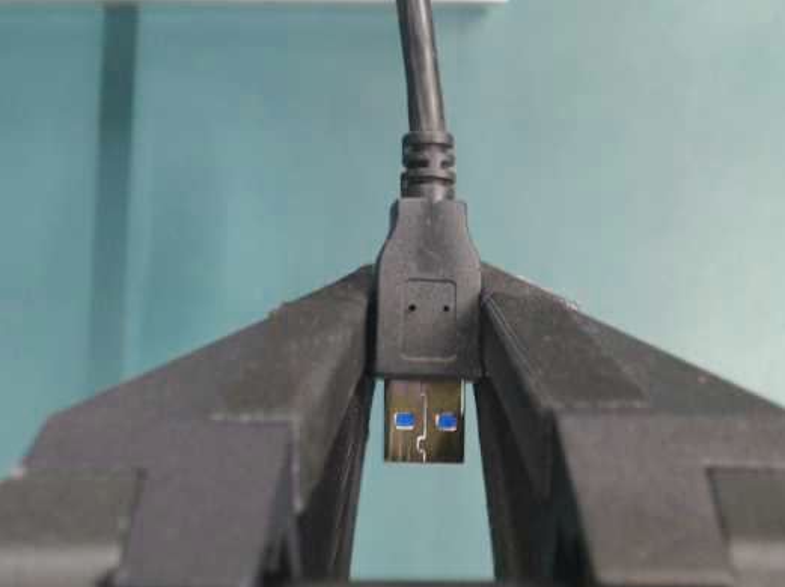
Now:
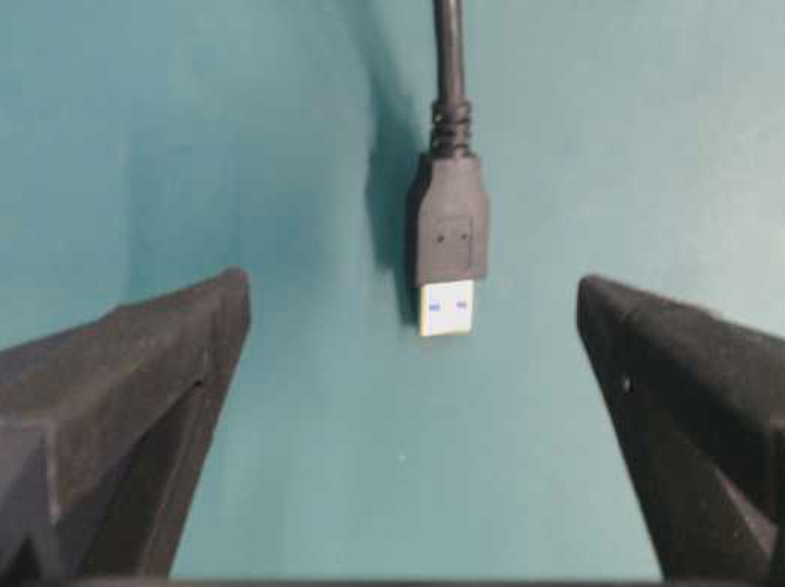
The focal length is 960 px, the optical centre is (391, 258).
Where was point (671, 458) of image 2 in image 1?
on the gripper
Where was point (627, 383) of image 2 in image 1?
on the gripper
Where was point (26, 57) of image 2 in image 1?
[32, 241]
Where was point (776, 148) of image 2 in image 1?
[738, 275]
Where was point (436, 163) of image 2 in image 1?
moved
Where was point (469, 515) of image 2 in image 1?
out of view
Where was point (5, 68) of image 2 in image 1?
[13, 252]
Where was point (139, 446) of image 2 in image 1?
on the gripper
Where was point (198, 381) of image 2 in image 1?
on the gripper
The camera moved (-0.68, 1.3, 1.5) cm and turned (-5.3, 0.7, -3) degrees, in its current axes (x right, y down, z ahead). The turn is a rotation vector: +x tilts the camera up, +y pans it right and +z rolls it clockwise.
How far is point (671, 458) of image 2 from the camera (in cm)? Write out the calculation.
Same point in image 1: it moves with the camera, so can't triangulate
Depth by eye ≈ 13.4 cm
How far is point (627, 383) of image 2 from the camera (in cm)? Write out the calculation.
Same point in image 1: it moves with the camera, so can't triangulate
Depth by eye ≈ 14.0 cm
